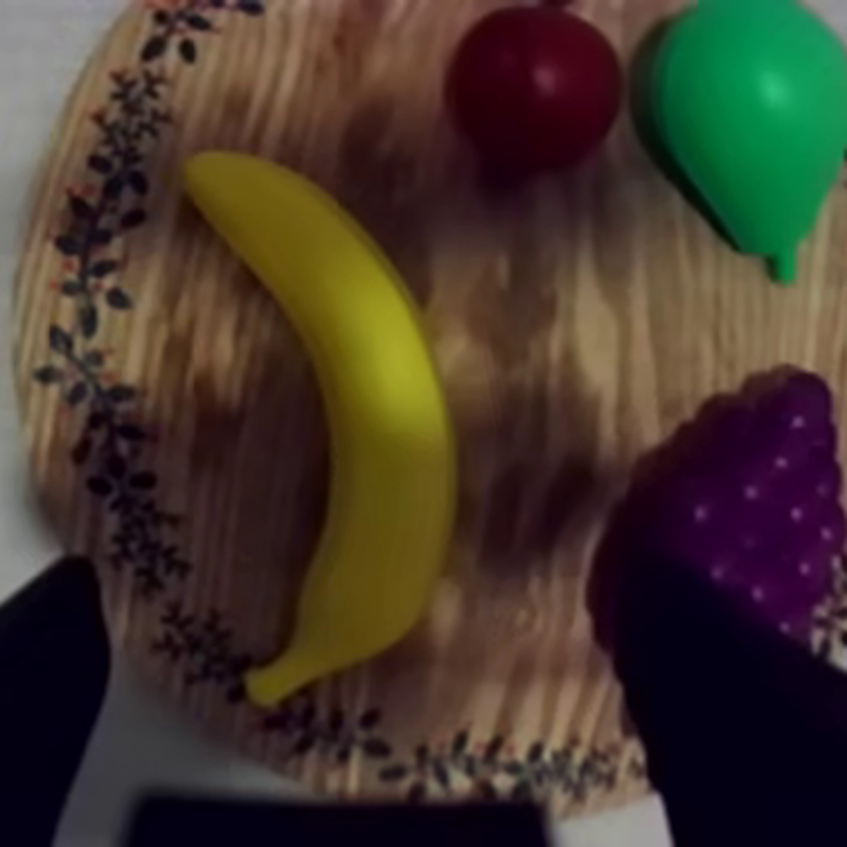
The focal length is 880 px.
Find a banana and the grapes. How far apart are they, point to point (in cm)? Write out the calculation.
Banana: pixel (372, 429), depth ≈ 20.8 cm
Grapes: pixel (753, 496), depth ≈ 21.9 cm
Offset in the image plane ≈ 10.2 cm
Depth offset = 21.9 - 20.8 = 1.1 cm
Distance = sqrt(offset in the image plane^2 + depth offset^2) = sqrt(10.2^2 + 1.1^2) = 10.3 cm
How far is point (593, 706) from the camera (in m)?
0.254
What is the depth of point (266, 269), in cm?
21.3
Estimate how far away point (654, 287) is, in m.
0.256
